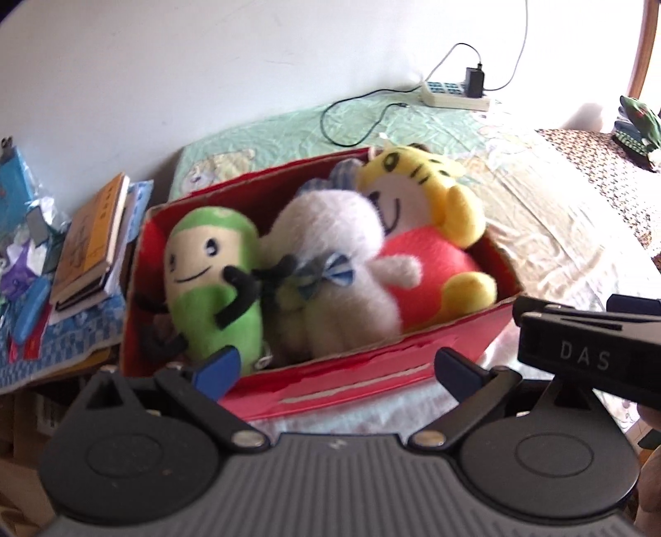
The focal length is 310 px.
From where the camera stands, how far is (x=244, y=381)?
0.169 m

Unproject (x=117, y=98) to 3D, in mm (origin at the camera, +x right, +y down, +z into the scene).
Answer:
(-483, -382, 448)

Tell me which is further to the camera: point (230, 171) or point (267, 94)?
point (267, 94)

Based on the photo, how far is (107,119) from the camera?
1.548 feet

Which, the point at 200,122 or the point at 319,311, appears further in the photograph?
the point at 200,122

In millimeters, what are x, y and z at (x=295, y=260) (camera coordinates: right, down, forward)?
(-29, -9, 192)

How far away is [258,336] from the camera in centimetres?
19.3

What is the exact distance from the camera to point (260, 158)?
1.726ft

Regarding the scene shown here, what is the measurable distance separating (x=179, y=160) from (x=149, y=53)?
0.853ft

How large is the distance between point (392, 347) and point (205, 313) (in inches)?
4.54

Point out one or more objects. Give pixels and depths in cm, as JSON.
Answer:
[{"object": "red cardboard box", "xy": [372, 364], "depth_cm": 19.1}, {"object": "blue bow", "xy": [331, 264], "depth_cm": 19.5}, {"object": "charger", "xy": [474, 82], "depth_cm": 52.6}]

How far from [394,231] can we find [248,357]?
0.137 m

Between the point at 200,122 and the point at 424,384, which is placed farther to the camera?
the point at 200,122

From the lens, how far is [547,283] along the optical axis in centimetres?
32.7

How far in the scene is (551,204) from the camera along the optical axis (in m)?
0.405

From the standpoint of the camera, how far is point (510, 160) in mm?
472

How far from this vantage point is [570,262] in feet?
1.114
